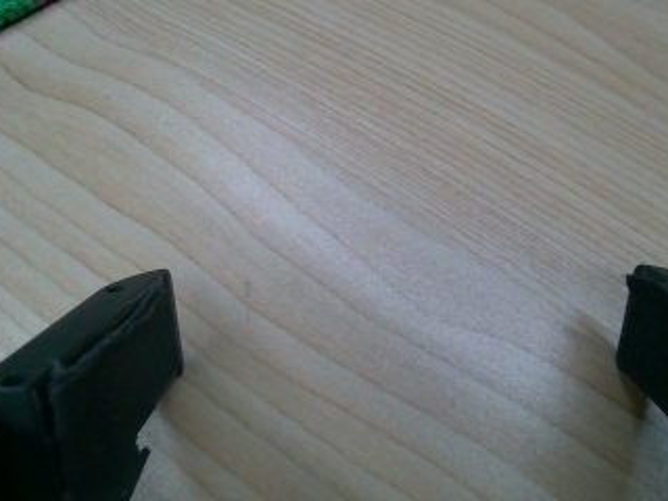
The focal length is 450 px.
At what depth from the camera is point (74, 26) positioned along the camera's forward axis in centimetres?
15.0

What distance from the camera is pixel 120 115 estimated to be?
0.131 meters

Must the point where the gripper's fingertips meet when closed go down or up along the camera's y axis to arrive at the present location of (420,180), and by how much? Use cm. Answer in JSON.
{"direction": "up", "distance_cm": 2.7}

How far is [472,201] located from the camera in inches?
4.47

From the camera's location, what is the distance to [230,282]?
0.349ft

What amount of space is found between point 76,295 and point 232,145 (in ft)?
0.175

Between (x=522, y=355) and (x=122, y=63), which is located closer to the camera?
(x=522, y=355)

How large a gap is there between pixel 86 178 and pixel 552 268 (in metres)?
0.120

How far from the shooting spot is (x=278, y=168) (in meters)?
0.121

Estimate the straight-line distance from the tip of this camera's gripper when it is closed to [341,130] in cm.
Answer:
4.6

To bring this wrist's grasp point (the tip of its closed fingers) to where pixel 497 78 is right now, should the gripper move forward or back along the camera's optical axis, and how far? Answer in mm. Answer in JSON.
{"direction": "forward", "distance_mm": 21}

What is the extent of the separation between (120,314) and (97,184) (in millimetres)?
65

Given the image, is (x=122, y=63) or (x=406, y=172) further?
(x=122, y=63)

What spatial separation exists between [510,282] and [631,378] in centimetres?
3.1

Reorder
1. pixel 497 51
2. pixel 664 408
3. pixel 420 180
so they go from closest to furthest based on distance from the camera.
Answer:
pixel 664 408
pixel 420 180
pixel 497 51

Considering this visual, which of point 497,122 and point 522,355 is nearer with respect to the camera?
point 522,355

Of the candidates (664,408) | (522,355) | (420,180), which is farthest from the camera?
(420,180)

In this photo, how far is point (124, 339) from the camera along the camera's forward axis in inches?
2.66

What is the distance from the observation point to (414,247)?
10.8 centimetres

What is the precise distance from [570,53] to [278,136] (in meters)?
0.095

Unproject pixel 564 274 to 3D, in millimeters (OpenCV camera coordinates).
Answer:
(54, 6, 103)

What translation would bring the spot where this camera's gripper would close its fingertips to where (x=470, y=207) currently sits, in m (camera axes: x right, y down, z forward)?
(0.019, -0.019, 0.001)

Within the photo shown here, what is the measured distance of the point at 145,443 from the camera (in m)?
0.091

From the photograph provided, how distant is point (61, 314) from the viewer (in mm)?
105

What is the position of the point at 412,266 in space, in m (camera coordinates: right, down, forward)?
(0.019, 0.004, 0.106)

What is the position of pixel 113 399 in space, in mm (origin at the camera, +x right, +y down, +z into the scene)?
(-31, 21, 65)
